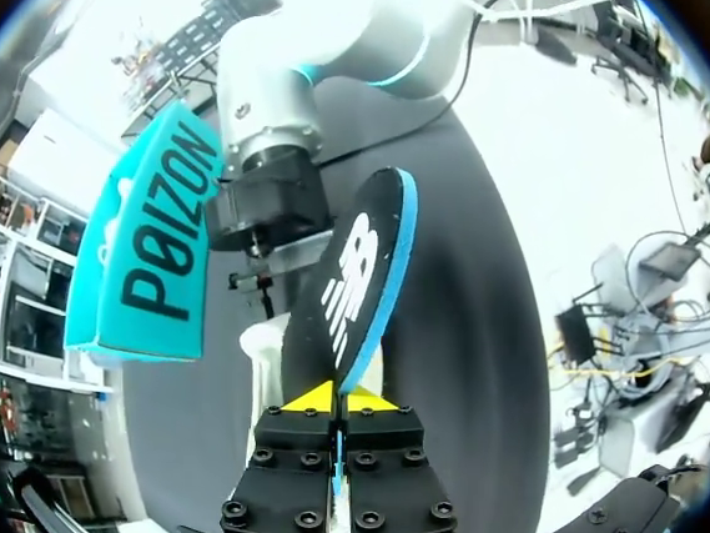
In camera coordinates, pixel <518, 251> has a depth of 223mm.
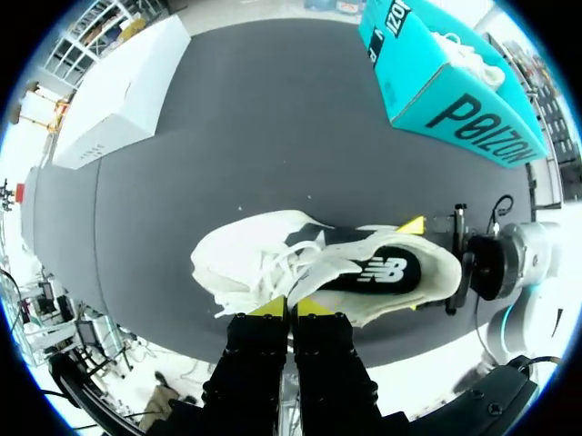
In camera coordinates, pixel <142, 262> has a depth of 248mm.
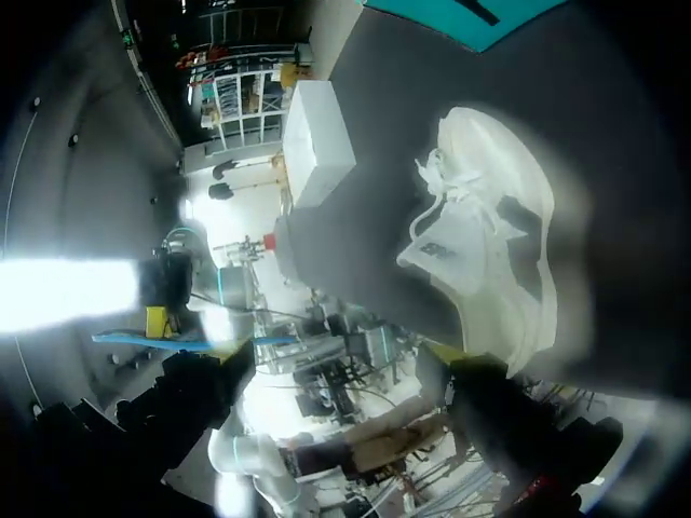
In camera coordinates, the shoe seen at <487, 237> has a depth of 146mm.
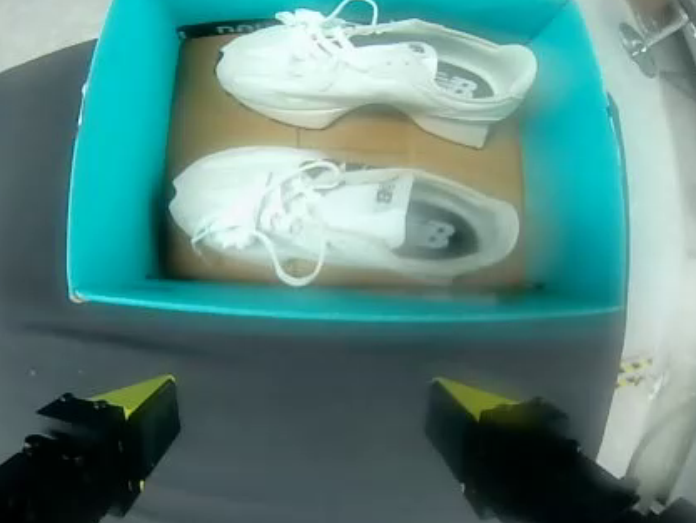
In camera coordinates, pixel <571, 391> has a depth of 391mm.
